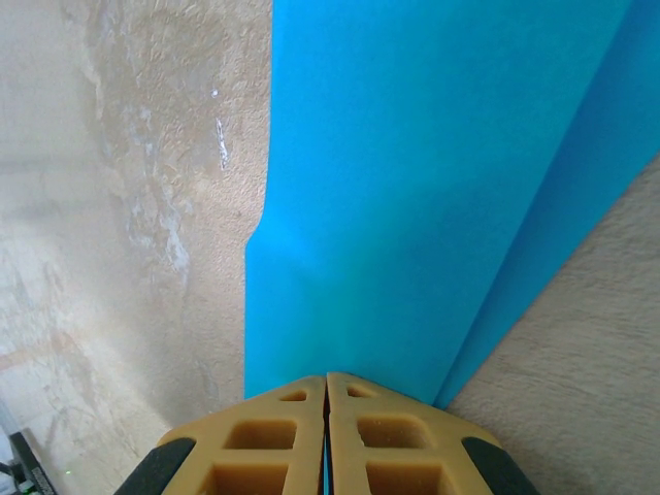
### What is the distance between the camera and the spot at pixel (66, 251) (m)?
About 0.200m

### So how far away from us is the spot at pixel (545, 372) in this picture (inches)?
About 2.4in

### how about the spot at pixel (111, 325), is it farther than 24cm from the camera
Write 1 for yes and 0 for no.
0

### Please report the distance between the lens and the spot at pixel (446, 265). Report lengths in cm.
About 6.5cm

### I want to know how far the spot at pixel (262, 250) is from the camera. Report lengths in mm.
About 97mm

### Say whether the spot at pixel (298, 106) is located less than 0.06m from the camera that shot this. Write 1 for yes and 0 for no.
0

